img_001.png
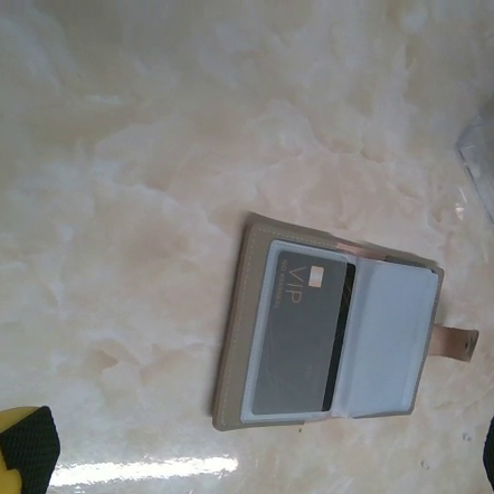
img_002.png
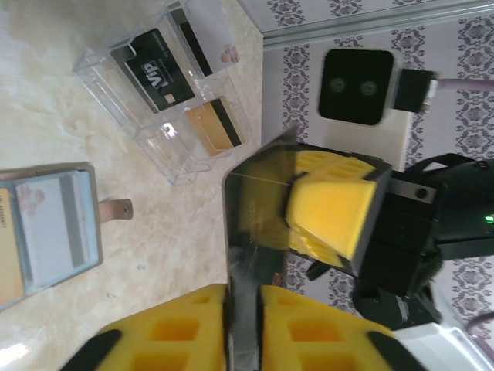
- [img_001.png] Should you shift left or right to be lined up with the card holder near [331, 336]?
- Right.
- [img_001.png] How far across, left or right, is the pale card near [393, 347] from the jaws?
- 7.6cm to the right.
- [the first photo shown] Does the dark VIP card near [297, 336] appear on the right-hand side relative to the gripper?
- Yes.
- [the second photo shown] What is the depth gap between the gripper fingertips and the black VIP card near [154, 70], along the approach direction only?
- 26.5cm.
